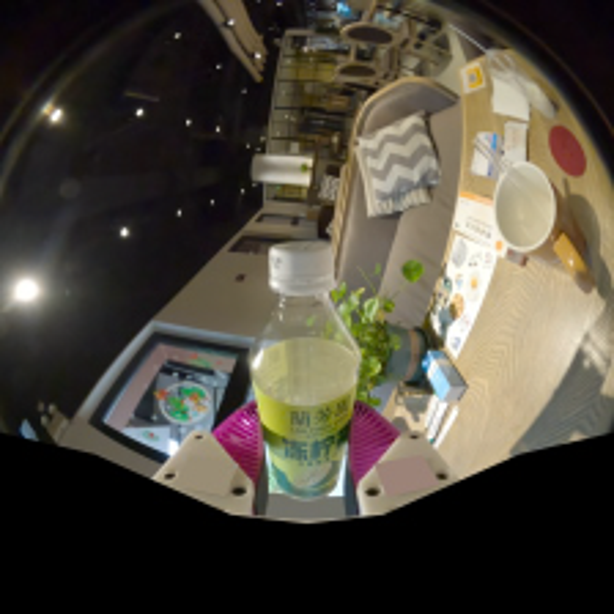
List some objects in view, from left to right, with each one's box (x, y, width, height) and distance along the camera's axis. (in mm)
framed display screen: [90, 334, 162, 129]; 1450 mm
white lamp shade: [252, 154, 60, 32]; 4396 mm
beige sofa: [332, 77, 131, 252]; 998 mm
green potted plant: [332, 260, 93, 146]; 437 mm
chevron pillow: [356, 112, 85, 105]; 891 mm
blue and white box: [422, 351, 44, 52]; 338 mm
white printed paper: [430, 236, 66, 123]; 399 mm
white printed paper: [452, 192, 55, 66]; 293 mm

